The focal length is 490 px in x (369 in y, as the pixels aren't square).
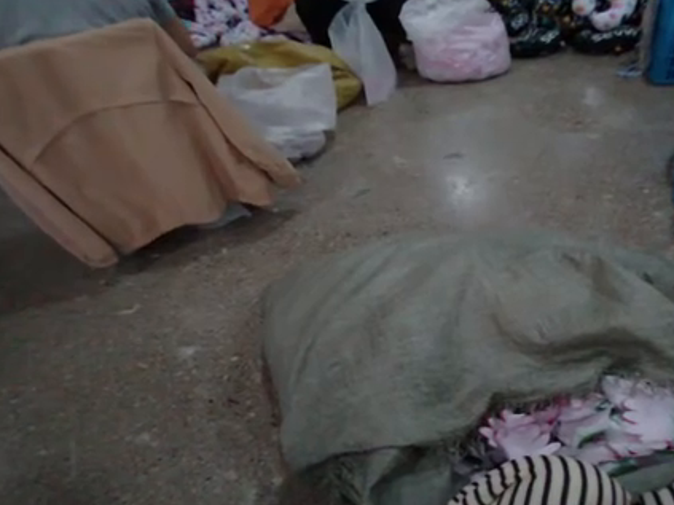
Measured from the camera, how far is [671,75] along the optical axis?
1706mm

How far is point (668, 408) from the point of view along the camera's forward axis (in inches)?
22.78

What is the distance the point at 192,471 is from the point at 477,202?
108.2cm

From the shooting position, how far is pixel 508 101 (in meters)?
1.941

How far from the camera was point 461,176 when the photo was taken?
152.7cm

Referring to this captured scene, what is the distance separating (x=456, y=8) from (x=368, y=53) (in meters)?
0.461

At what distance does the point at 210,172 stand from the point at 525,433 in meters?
1.057

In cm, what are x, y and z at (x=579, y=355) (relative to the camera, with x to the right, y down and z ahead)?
(36.4, 20.4, 66.7)

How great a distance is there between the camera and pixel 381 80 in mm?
2112

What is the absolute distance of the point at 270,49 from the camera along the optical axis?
6.383 feet

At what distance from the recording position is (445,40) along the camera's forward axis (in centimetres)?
200.8

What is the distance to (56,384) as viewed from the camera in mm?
1148

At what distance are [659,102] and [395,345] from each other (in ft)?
5.613

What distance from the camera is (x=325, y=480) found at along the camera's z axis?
0.640 metres

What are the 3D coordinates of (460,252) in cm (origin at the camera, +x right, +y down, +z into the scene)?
(21.3, 0.1, 81.0)

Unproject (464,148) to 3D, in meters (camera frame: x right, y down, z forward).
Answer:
(0.454, -0.480, 1.694)
